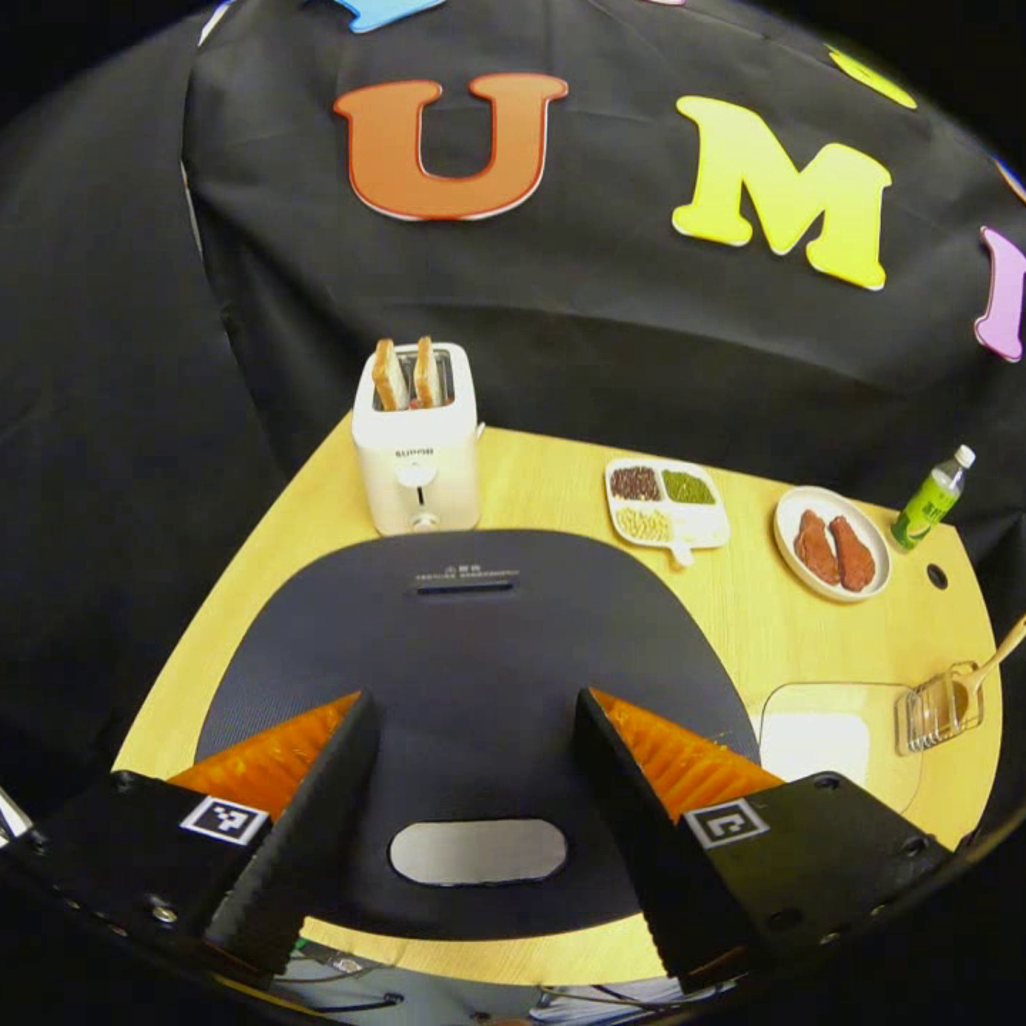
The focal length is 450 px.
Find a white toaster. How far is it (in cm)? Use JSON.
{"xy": [418, 443], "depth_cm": 37.5}
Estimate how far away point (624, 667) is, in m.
0.18
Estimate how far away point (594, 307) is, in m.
0.54
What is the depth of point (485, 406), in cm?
69.3
